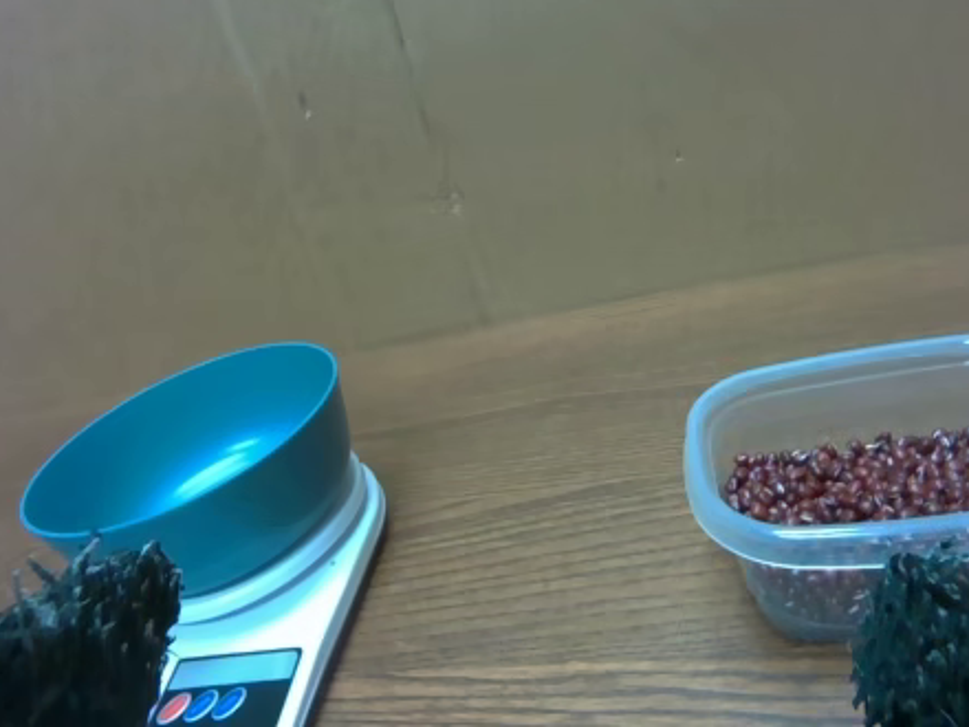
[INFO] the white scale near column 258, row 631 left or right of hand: Left.
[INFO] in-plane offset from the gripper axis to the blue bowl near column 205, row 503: 14.4 cm left, then 13.1 cm down.
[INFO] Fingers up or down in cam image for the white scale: Down.
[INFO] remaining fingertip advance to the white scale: 17.8 cm.
